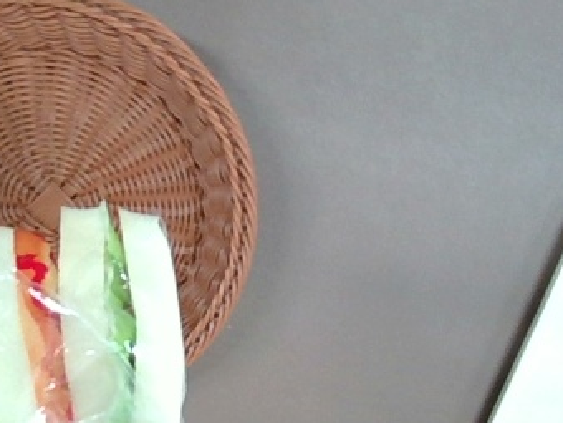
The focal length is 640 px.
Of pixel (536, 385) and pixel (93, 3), pixel (536, 385) is lower.
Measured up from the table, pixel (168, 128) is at 0.016 metres.
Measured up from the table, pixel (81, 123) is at 0.016 metres.
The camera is 0.484 metres above the table.
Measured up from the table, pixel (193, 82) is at 0.059 metres.
